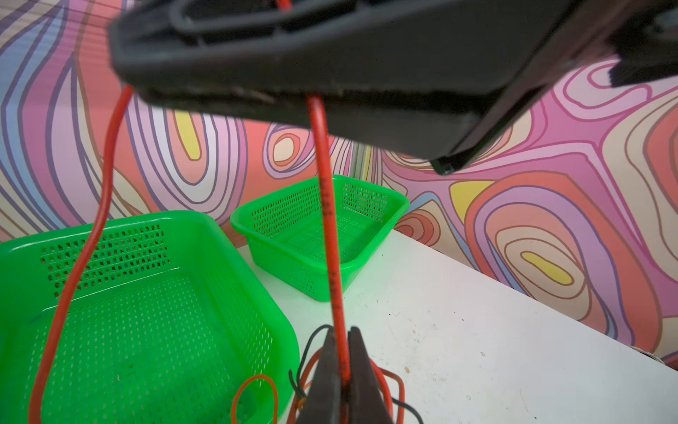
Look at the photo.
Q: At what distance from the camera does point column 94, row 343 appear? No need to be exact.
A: 295mm.
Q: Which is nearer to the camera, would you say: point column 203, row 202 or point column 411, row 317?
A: Point column 411, row 317.
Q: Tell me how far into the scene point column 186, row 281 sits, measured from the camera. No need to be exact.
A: 401mm.
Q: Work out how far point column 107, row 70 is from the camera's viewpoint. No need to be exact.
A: 324mm.
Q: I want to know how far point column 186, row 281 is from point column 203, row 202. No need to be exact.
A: 145mm.
